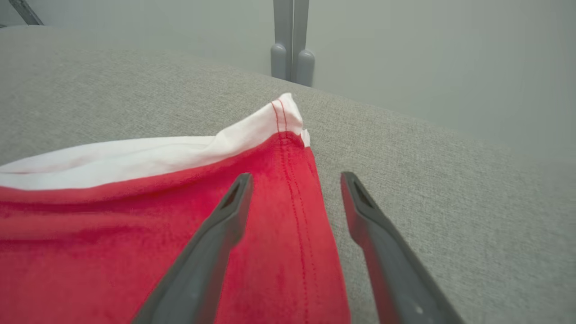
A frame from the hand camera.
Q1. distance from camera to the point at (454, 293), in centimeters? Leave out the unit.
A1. 12.3

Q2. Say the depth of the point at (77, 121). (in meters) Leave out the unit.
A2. 0.185

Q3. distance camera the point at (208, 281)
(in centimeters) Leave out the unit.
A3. 6.1

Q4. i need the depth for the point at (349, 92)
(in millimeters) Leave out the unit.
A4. 523

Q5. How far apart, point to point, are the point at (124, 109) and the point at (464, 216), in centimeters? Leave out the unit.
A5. 28.5

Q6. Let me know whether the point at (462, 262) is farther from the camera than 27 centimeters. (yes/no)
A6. No.

